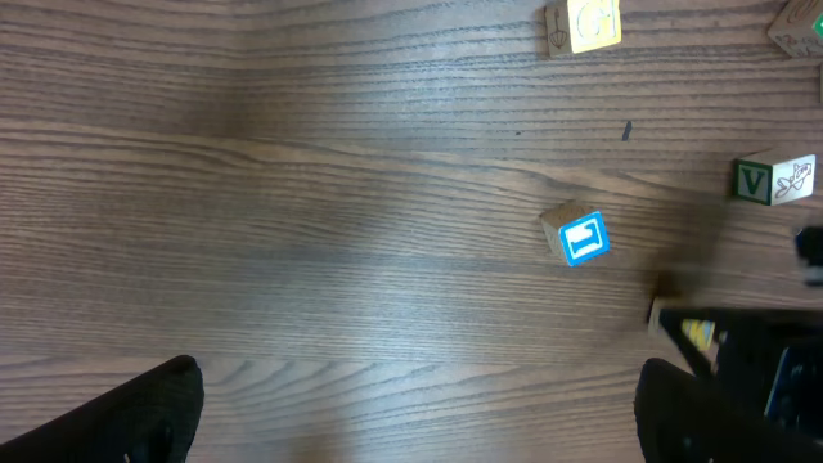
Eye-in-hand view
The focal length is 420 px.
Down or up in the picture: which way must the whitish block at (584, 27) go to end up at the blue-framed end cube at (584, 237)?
down
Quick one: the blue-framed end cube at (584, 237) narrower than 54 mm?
yes
